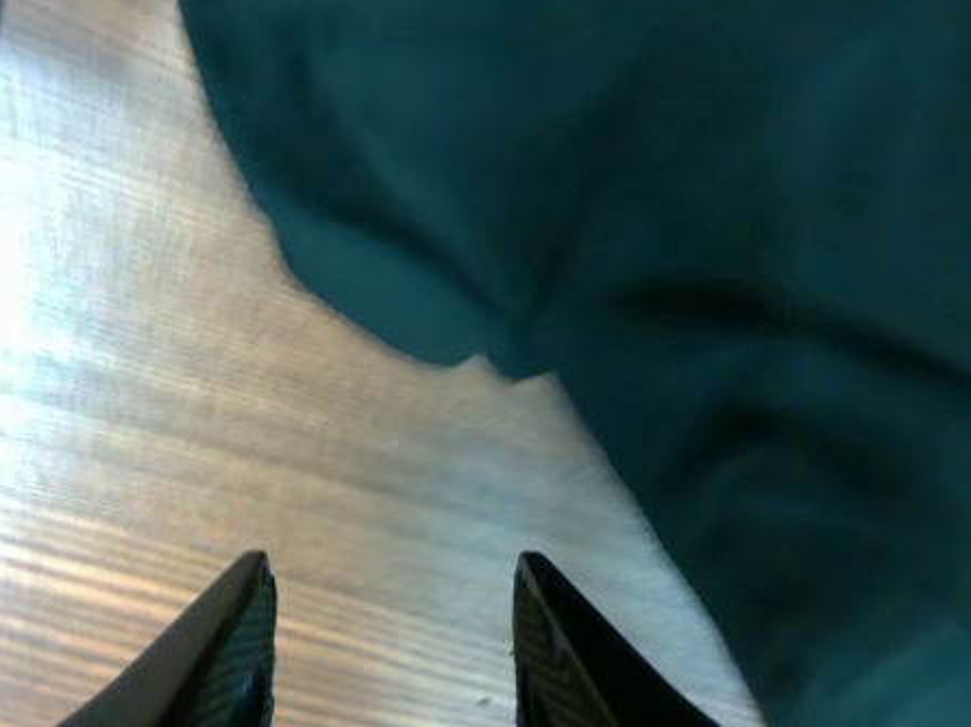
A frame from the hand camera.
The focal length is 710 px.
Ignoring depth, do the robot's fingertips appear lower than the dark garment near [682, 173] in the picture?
Yes

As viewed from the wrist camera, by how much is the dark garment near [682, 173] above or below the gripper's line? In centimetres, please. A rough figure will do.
Up by 3 cm

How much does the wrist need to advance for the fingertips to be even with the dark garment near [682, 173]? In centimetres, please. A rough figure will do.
10 cm

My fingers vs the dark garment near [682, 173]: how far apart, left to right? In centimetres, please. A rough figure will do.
Right by 7 cm

